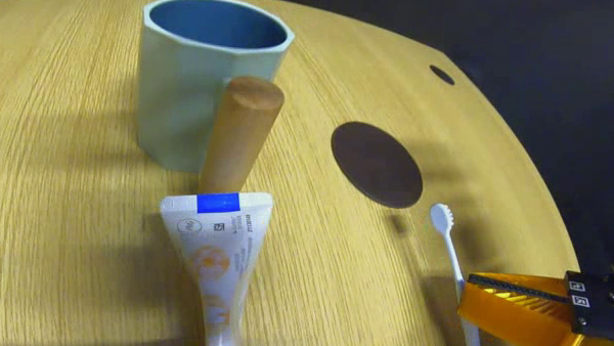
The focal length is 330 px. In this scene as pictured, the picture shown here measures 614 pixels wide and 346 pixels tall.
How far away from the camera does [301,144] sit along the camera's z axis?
0.255 metres

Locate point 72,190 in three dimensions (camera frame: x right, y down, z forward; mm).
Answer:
(-136, 8, 156)

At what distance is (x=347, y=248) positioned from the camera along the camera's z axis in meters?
0.211

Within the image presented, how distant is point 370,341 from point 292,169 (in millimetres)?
142

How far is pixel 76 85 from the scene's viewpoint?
0.208 m

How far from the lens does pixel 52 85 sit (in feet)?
0.655

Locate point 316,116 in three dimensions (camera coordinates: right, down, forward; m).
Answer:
(0.010, -0.057, 0.287)

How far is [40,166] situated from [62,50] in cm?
16.4

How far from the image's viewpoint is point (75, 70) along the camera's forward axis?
0.716 feet

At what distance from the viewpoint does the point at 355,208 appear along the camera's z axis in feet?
0.775

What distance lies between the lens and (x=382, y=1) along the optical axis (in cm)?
50.5

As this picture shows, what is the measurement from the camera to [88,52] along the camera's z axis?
0.238m

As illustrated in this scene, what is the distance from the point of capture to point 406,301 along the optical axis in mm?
206

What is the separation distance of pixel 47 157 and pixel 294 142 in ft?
0.585

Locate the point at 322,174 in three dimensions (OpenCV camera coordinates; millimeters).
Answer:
(12, 1, 244)

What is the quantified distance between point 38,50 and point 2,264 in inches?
9.70
